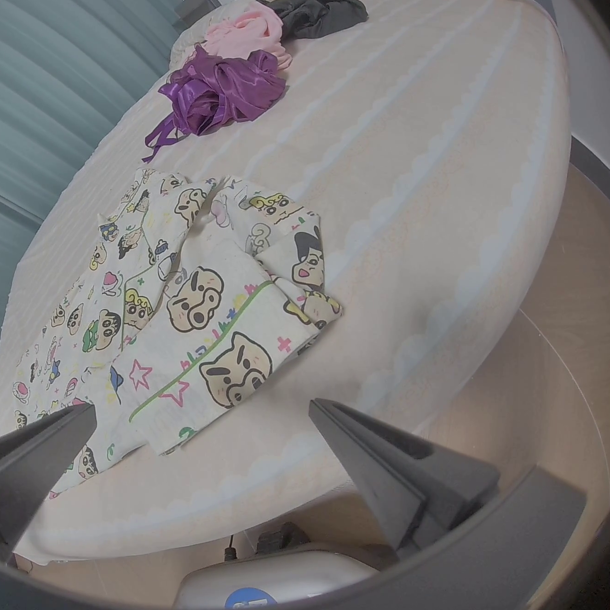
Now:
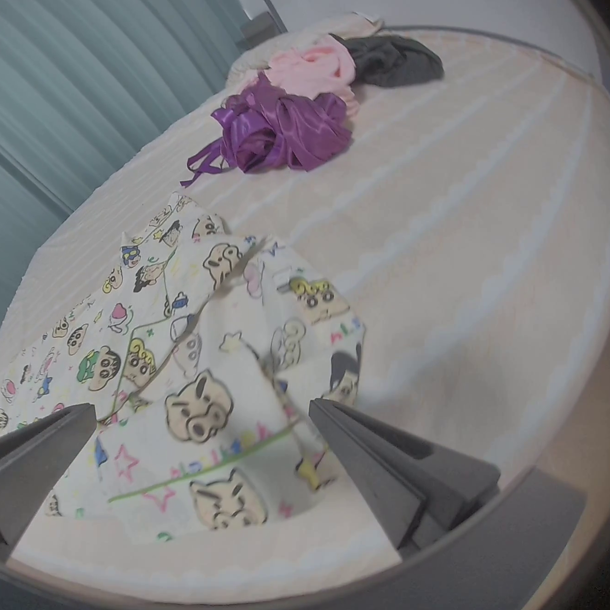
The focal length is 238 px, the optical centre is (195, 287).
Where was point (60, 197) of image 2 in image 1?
[31, 210]
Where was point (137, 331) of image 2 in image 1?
[129, 283]
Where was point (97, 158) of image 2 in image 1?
[58, 163]
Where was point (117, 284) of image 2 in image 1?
[102, 259]
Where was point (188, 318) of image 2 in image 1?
[171, 257]
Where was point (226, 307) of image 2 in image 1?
[202, 241]
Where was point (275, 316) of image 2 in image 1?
[243, 230]
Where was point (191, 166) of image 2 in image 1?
[149, 143]
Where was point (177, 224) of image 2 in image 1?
[146, 192]
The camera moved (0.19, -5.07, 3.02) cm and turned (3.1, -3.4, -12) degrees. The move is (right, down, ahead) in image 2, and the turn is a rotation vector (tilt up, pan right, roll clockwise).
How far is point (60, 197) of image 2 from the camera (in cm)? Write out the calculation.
Same point in image 1: (31, 210)
Lens distortion: too large to triangulate
Estimated depth ≈ 142.4 cm
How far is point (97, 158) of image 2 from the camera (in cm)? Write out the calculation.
Same point in image 1: (58, 163)
Lens distortion: too large to triangulate
Estimated depth ≈ 133.3 cm
